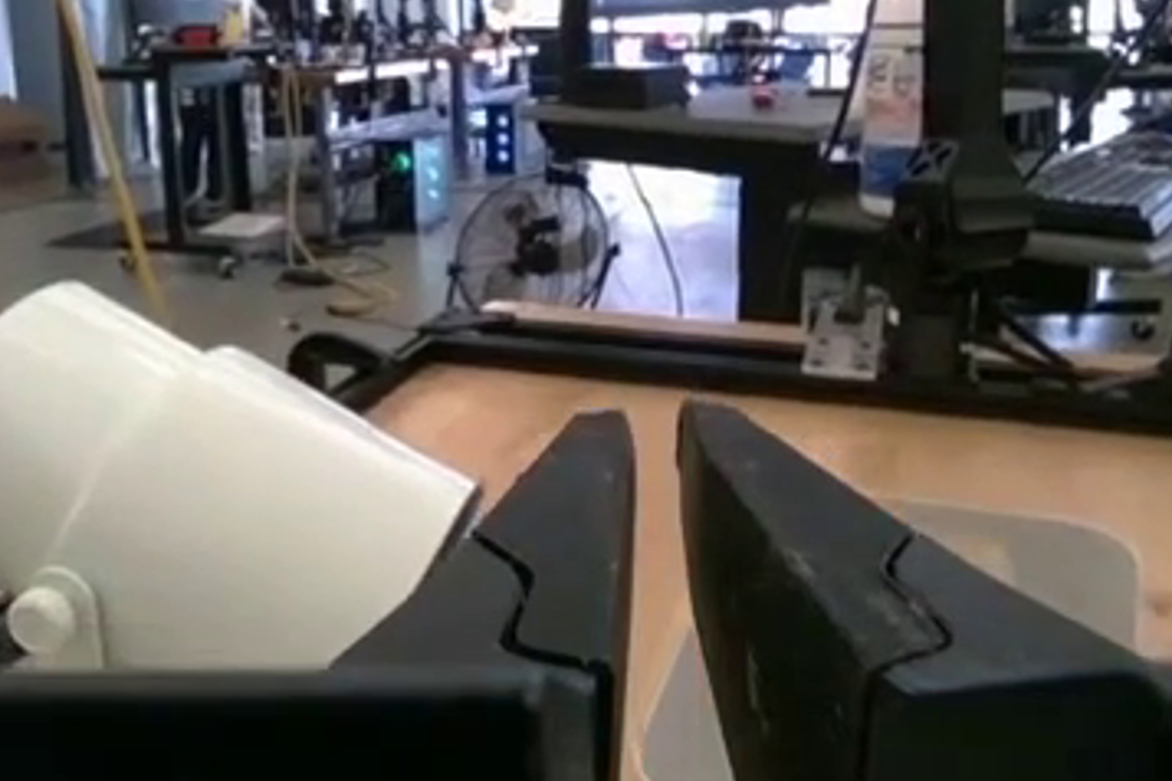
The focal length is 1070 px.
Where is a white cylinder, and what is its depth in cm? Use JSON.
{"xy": [119, 461], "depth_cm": 29.5}
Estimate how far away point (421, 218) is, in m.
4.976
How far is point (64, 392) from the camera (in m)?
0.304
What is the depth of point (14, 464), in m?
0.297
